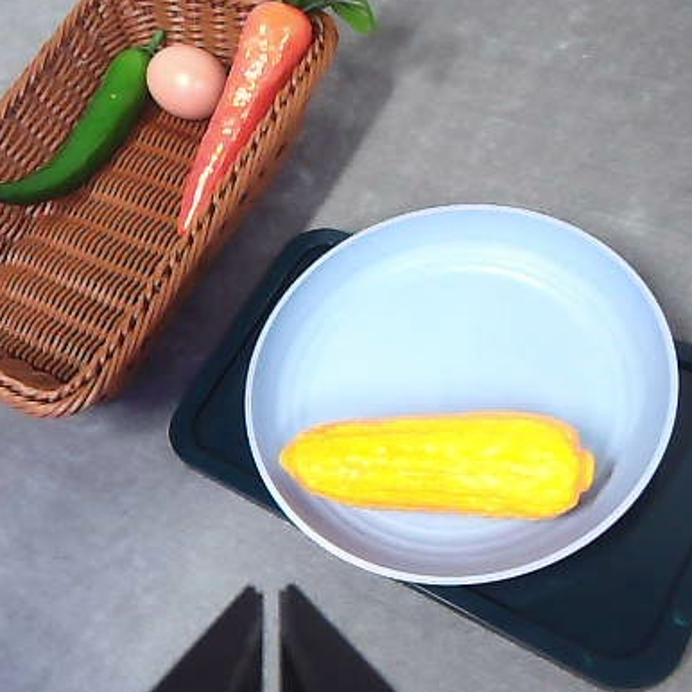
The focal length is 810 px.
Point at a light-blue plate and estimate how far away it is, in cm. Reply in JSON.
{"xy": [454, 309], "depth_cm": 42.6}
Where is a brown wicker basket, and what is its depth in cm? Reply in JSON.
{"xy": [40, 302], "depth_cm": 50.4}
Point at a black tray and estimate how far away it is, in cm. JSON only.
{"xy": [614, 614], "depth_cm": 34.4}
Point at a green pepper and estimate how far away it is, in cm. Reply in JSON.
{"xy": [112, 113], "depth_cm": 52.6}
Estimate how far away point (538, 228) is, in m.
0.409
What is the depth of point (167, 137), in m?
0.539
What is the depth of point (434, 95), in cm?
51.0
